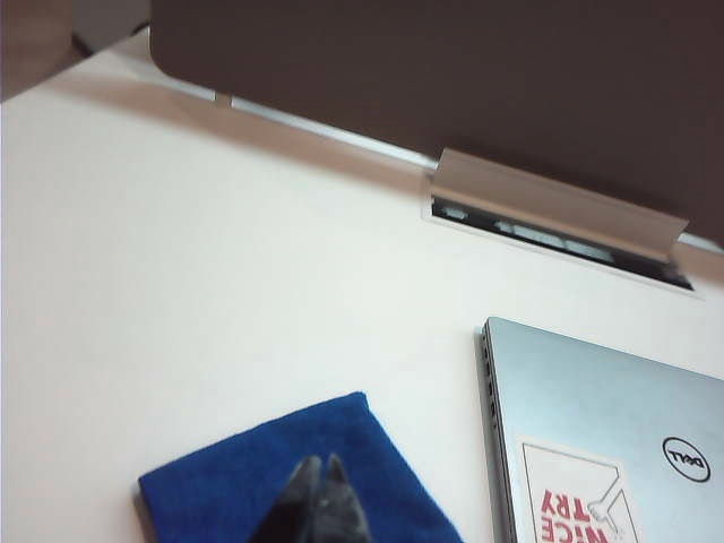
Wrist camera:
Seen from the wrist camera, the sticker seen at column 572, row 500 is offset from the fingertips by 14.7 centimetres right.
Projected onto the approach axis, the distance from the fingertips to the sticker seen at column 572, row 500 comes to 17.4 centimetres.
